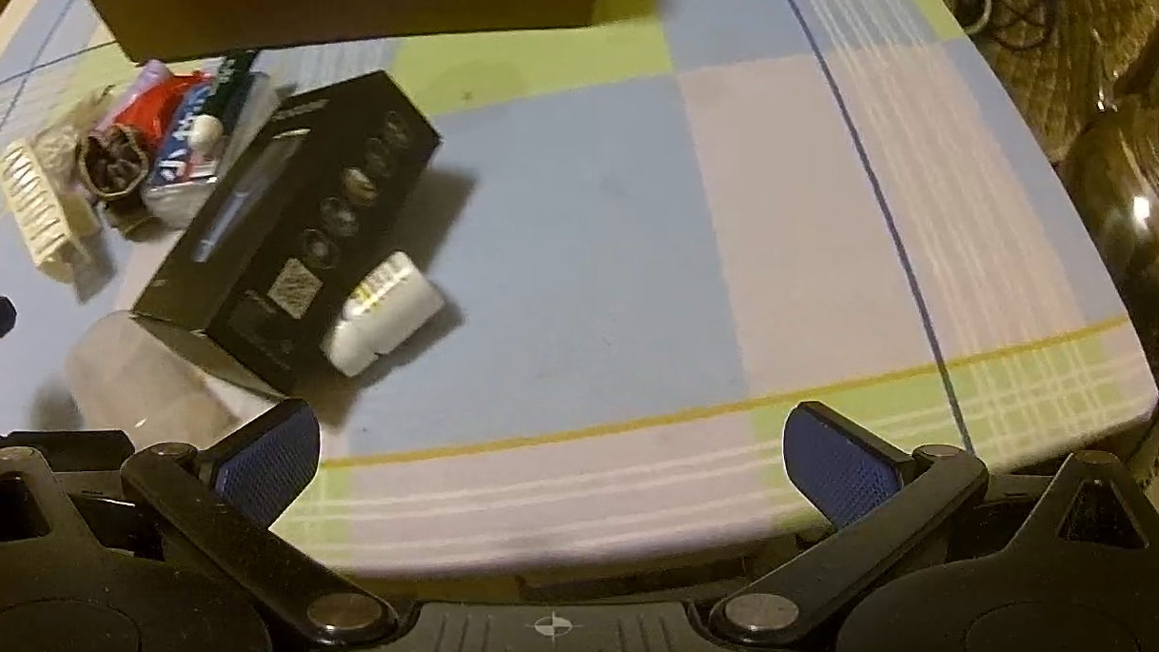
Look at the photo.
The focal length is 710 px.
The maximum extent of the small white bottle near (392, 301) is roughly 5 cm.
The breadth of the small white bottle near (392, 301) is about 3 cm.
